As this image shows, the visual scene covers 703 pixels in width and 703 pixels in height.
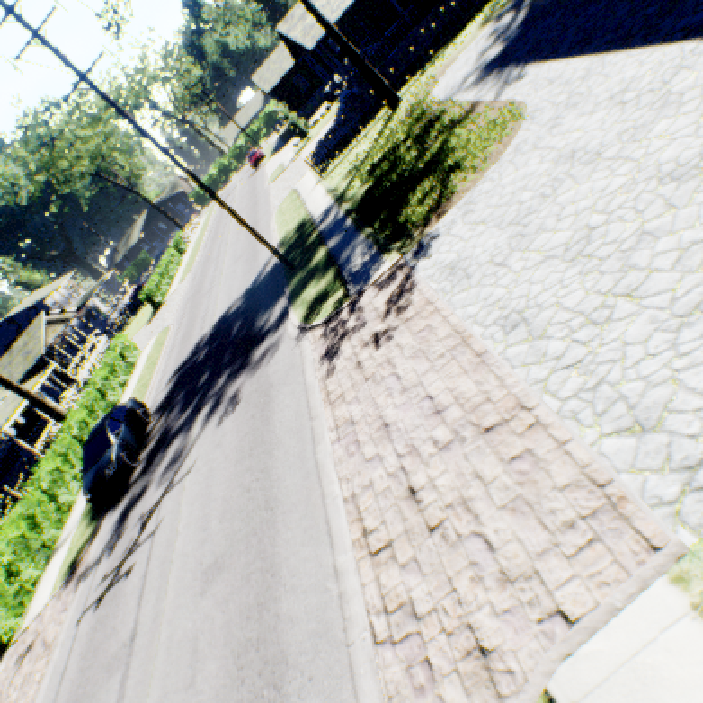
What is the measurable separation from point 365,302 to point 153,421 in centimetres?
1225

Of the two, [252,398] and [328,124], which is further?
[328,124]

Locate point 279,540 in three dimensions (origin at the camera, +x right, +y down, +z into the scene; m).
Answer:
(-1.25, 3.18, 9.70)

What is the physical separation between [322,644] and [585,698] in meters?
3.56

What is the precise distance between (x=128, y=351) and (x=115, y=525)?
65.6 feet

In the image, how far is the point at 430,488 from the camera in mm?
7711

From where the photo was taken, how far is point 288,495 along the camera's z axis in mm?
10482

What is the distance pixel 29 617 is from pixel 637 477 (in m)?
18.2

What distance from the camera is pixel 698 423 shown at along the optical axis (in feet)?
18.6

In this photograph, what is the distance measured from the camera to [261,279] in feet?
80.0

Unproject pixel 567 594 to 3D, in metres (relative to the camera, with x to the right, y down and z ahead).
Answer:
(1.96, 2.23, 5.45)

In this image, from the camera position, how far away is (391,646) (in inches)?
256

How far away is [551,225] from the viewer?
9982 mm

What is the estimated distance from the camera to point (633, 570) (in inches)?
204

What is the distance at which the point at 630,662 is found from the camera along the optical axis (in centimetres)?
466

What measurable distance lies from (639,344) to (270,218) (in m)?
28.8

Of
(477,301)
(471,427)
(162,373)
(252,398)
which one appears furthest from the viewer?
(162,373)

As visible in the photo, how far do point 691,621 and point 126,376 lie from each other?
3199 centimetres

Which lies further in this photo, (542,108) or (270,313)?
(270,313)

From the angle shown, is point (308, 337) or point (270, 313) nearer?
point (308, 337)

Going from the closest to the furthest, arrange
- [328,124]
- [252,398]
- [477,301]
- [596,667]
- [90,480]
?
1. [596,667]
2. [477,301]
3. [252,398]
4. [90,480]
5. [328,124]

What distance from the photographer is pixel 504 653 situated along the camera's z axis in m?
5.49

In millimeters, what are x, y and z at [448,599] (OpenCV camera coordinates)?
(1032, 2694, 6359)
